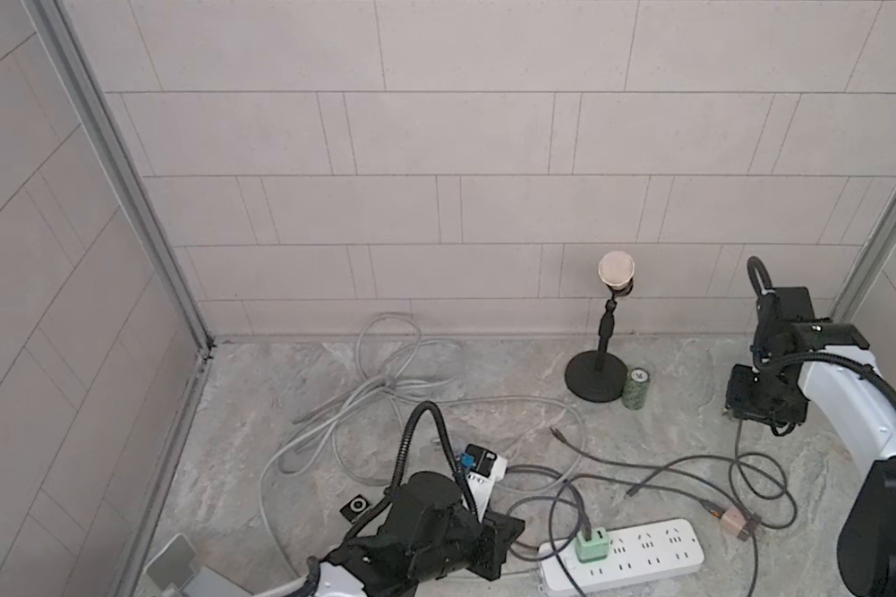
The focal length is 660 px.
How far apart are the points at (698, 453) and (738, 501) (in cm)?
11.3
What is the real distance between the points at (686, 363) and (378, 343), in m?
0.56
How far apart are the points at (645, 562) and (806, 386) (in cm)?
34.4
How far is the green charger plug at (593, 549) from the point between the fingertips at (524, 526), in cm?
11.2
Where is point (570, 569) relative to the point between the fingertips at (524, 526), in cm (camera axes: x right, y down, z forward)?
6.5, 7.1, 6.3
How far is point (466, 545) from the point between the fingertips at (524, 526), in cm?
12.3
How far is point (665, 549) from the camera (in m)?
0.92
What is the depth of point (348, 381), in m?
1.15
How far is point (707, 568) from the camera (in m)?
0.93
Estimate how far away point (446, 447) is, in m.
0.73
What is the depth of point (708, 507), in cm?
98.4
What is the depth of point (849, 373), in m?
0.64
